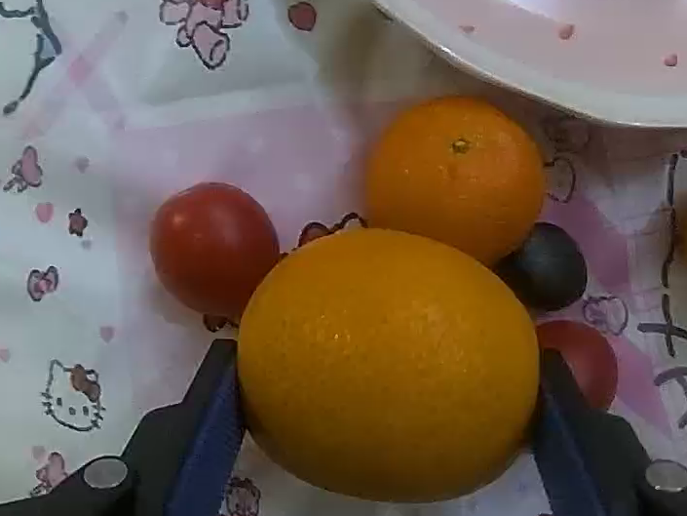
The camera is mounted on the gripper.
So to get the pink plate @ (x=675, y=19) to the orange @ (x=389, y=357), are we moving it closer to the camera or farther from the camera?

closer

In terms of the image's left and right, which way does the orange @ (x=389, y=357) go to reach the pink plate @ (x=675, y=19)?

right

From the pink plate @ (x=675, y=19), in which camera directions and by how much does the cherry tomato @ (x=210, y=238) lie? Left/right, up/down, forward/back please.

5.6 inches left / 2.9 inches down / 2.1 inches back

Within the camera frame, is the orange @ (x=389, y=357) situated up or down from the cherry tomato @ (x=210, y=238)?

down

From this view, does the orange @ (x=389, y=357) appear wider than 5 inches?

nope

